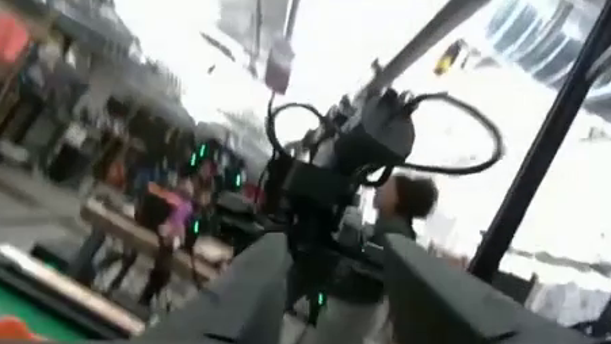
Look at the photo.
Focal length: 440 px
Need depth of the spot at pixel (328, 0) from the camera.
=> 324 centimeters
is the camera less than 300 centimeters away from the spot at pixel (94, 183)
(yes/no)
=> no
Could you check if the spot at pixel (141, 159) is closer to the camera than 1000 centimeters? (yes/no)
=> yes
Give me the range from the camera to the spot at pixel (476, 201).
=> 454 centimeters
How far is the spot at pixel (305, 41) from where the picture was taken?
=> 384 centimeters
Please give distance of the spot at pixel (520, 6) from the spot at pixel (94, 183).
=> 472 centimeters
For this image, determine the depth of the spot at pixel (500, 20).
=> 241 centimeters
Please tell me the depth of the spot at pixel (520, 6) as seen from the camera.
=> 231 centimeters
